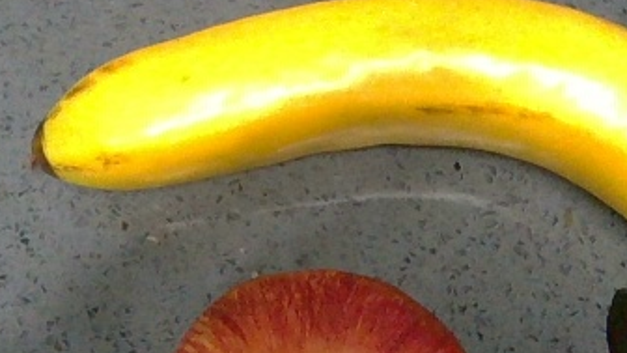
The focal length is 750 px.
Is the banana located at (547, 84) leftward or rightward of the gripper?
right
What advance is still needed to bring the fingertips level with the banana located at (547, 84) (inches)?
3.3 in
